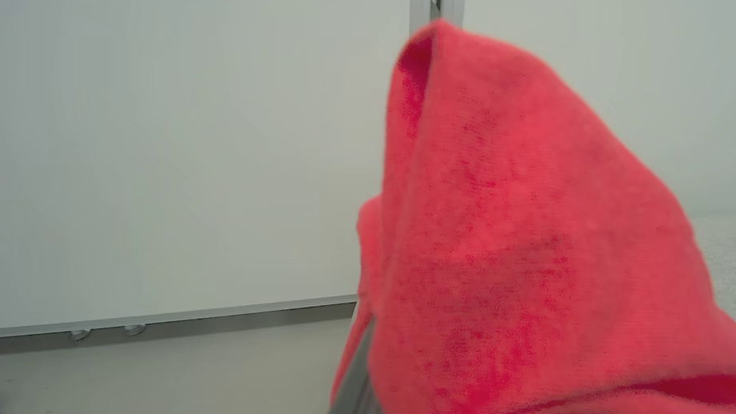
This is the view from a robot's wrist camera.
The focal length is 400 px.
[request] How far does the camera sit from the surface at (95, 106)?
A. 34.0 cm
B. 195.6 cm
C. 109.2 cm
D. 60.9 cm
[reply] D. 60.9 cm
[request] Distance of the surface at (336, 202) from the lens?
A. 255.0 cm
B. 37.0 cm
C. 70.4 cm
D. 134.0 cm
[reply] C. 70.4 cm
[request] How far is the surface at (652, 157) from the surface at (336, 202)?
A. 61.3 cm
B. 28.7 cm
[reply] A. 61.3 cm
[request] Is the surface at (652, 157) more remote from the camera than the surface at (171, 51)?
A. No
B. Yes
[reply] B. Yes
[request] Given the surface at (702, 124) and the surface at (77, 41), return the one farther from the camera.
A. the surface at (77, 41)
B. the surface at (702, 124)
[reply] B. the surface at (702, 124)
